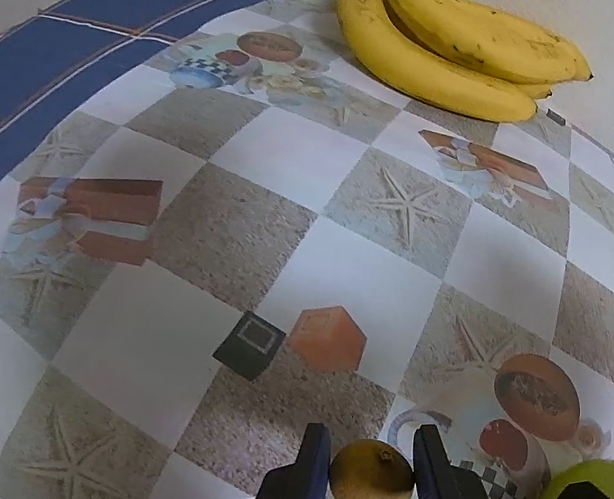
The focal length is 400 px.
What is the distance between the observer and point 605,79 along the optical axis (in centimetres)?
27.1

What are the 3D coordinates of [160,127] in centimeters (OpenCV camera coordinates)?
(-8.7, -7.4, 21.9)

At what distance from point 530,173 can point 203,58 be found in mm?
247

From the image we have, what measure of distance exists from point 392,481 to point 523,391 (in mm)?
93

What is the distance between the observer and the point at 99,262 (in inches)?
6.61

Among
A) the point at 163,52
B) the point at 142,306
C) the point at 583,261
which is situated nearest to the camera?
the point at 142,306

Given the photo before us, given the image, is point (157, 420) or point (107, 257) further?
point (107, 257)

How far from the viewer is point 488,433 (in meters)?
0.14

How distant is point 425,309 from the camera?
0.17m

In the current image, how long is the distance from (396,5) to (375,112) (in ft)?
0.30

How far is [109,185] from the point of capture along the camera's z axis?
192mm

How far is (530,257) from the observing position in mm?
200

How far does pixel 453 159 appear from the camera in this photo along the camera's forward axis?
0.773 ft

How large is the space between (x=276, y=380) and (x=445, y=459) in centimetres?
7.6

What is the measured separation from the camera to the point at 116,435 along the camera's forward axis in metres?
0.13

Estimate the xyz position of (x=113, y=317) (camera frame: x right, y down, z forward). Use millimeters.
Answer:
(-82, 25, 155)

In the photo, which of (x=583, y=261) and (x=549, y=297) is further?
(x=583, y=261)

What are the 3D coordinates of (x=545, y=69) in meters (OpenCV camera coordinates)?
(0.164, -0.142, 0.236)

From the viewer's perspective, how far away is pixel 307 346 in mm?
157

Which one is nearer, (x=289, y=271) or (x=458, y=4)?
(x=289, y=271)

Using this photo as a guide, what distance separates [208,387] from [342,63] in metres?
0.25

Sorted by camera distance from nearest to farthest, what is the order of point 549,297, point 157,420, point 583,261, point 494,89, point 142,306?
point 157,420
point 142,306
point 549,297
point 583,261
point 494,89

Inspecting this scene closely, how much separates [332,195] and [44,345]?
0.503ft
